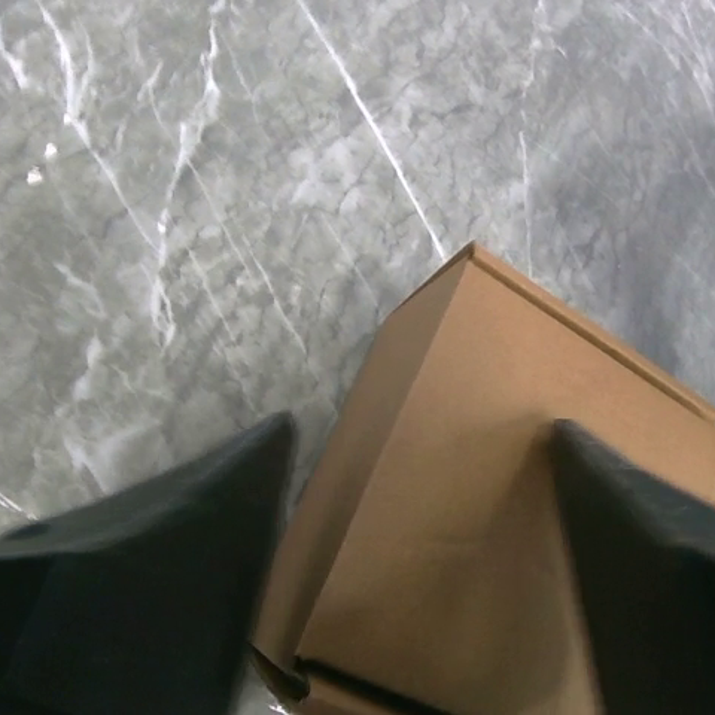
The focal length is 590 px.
What distance is the brown box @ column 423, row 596 from the camera at? Answer: Roughly 12.3 cm.
how far is the brown box off the gripper centerline, left or right? Answer: Right: 0.2 cm.
